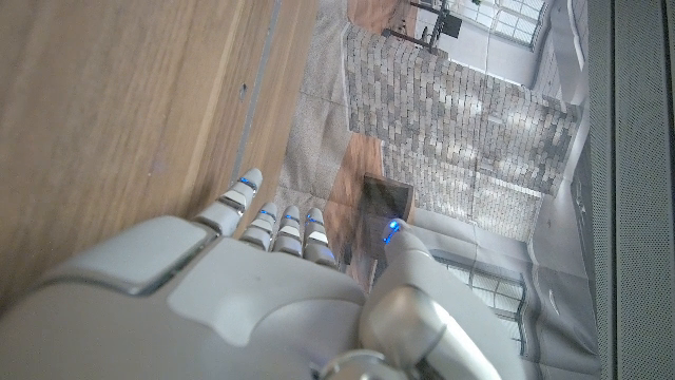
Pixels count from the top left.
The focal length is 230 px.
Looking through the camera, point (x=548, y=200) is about 62.0 centimeters away.
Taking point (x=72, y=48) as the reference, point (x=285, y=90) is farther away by 32.4 centimeters.
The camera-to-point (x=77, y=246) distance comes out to 9.3 centimeters.
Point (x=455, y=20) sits 68.2 centimeters from the camera.
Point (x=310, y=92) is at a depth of 57.2 centimeters.
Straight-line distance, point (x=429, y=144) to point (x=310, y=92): 32.4 centimeters.
